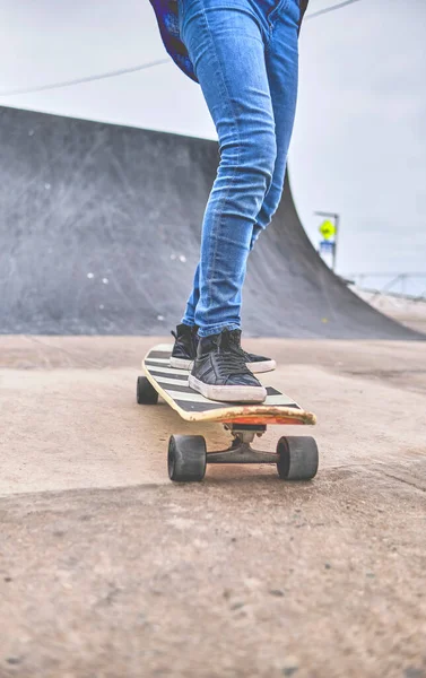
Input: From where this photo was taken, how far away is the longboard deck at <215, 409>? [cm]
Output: 151.7
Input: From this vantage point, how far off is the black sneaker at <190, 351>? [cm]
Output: 206.5
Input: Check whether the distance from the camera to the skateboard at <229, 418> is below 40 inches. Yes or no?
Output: no
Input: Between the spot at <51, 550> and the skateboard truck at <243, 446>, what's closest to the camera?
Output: spot at <51, 550>
